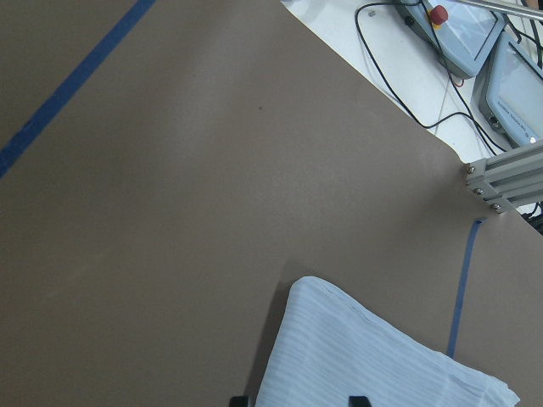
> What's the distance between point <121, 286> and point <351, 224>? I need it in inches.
Roughly 8.0 in.
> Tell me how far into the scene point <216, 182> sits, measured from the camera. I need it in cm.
Roughly 30.2 cm from the viewpoint.
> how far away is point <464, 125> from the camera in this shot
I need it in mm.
It's about 677 mm away.
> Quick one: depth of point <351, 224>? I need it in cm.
The camera is 35.9 cm from point <351, 224>.
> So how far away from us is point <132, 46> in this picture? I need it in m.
0.295 m from the camera.
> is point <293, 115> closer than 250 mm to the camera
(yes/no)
no
